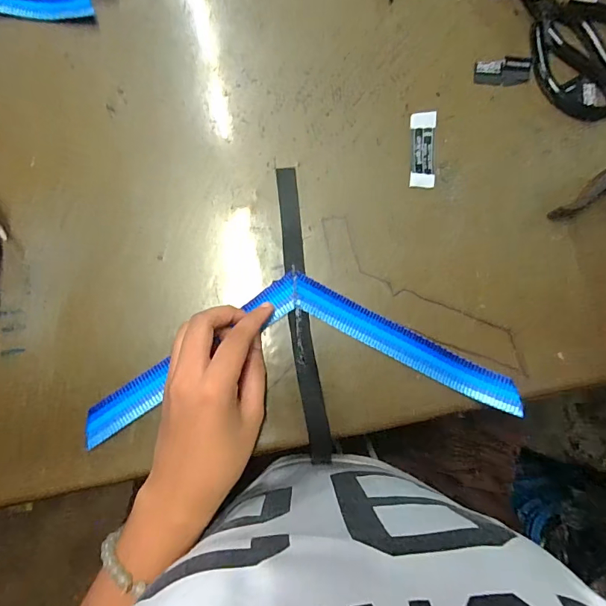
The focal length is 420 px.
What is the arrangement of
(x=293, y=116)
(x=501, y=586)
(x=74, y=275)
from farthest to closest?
(x=293, y=116) → (x=74, y=275) → (x=501, y=586)

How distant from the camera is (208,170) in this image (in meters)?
0.33

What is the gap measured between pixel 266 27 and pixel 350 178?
15.0cm

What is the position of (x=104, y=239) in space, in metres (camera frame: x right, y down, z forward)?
(-0.152, -0.049, 0.315)

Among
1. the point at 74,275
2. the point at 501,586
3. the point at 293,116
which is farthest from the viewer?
the point at 293,116

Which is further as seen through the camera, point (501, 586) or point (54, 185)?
point (54, 185)

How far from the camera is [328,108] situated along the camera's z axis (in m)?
0.35

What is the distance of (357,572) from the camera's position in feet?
0.66

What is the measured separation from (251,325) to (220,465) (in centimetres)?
9.0

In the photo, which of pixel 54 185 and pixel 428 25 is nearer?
pixel 54 185

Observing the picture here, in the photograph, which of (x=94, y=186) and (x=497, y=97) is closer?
(x=94, y=186)

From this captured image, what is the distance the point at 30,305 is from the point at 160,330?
0.10m

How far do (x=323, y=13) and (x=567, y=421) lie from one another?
0.74 metres

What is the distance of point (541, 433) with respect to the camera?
792 millimetres

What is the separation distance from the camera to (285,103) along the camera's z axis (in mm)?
343

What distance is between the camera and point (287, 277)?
1.051 feet

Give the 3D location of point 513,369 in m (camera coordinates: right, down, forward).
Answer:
(0.165, 0.052, 0.332)

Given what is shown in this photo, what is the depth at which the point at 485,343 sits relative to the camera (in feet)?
1.09

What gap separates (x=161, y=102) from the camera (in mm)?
335

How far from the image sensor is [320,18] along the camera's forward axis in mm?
357

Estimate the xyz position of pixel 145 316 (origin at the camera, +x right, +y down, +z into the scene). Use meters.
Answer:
(-0.120, 0.010, 0.316)

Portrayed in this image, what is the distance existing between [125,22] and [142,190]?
0.487 feet

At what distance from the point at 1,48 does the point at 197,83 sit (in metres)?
0.16
